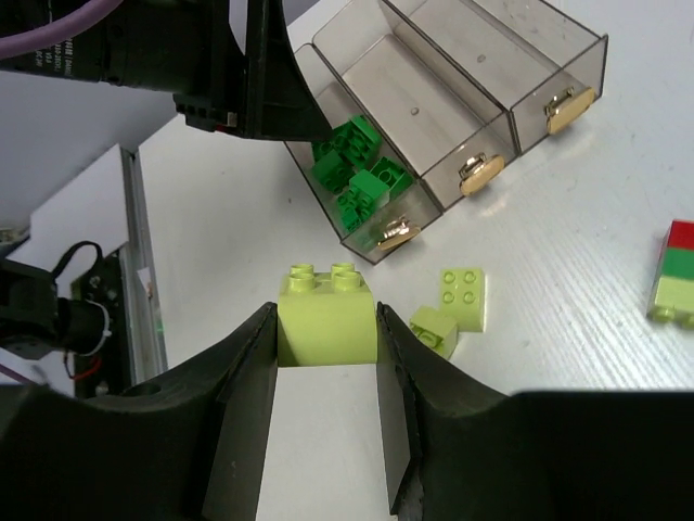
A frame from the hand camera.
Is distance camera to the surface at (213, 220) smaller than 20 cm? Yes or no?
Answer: No
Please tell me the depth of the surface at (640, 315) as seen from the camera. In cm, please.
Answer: 28.8
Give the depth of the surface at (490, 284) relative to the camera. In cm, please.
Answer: 34.1
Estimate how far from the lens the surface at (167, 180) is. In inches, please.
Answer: 22.9
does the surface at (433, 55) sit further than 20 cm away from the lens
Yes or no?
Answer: Yes
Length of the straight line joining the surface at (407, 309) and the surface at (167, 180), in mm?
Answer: 401
